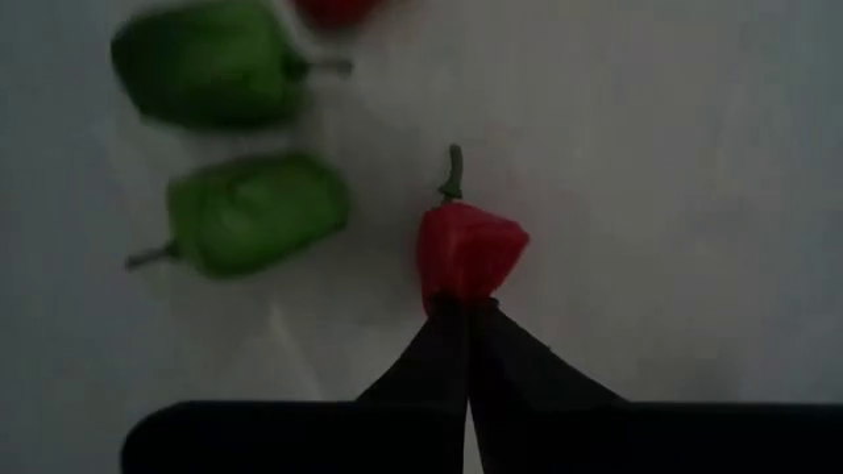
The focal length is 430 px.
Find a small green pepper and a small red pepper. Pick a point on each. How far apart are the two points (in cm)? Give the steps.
Small green pepper: pixel (258, 204), depth: about 9.7 cm
Small red pepper: pixel (472, 242), depth: about 10.0 cm
Gap in the image plane: about 4.9 cm
Depth gap = 10.0 - 9.7 = 0.3 cm
Straight-line distance = sqrt(gap in the image plane^2 + depth gap^2) = sqrt(4.9^2 + 0.3^2) = 4.9 cm
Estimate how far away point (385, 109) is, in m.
0.117
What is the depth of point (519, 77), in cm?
12.0
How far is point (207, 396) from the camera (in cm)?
12.9
